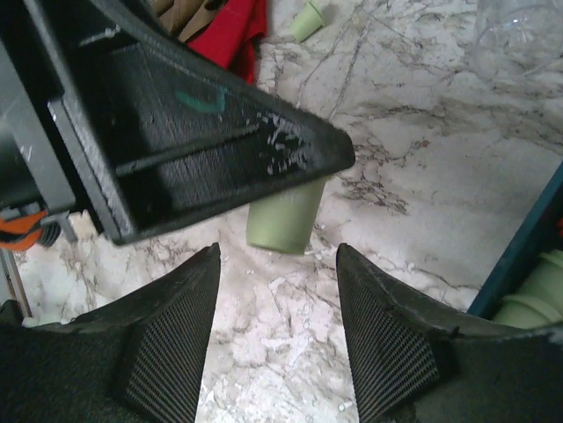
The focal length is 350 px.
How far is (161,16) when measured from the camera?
549 millimetres

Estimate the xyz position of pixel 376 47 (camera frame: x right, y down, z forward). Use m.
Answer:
(0.104, -0.187, 0.386)

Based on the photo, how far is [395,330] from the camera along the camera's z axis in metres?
0.07

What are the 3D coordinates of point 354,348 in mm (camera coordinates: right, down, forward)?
(24, 45, 114)

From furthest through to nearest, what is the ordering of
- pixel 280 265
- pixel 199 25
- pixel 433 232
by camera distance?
pixel 199 25, pixel 280 265, pixel 433 232

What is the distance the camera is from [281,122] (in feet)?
0.38

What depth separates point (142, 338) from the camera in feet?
0.22

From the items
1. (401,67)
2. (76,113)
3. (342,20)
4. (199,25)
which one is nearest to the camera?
(76,113)

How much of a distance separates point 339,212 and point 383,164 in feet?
0.20

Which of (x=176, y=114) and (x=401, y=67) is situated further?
(x=401, y=67)

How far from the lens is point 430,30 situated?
1.183 feet

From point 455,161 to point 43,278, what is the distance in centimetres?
55.9

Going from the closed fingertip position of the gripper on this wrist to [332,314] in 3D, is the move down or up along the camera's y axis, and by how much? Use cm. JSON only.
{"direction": "down", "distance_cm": 6.5}

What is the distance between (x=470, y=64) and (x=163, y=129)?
32.1 cm

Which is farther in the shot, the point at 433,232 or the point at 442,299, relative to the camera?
the point at 433,232

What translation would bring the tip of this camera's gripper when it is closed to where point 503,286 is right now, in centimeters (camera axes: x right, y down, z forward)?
(13.2, 2.4, 4.7)

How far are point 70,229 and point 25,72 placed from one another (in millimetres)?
48

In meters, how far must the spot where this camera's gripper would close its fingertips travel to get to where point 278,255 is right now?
0.18

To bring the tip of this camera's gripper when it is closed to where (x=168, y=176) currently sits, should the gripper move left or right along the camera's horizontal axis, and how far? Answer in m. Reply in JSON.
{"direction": "left", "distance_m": 0.034}

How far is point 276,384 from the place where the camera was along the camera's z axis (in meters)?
0.28

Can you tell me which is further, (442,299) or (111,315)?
(442,299)

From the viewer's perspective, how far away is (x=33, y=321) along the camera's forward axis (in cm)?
47.9

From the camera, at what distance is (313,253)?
0.32 m

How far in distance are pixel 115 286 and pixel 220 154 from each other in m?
0.37

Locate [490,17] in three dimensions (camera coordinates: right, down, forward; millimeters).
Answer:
(202, -191, 333)

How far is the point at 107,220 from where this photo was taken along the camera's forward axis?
4.18 inches

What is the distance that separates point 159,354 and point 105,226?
0.161 feet
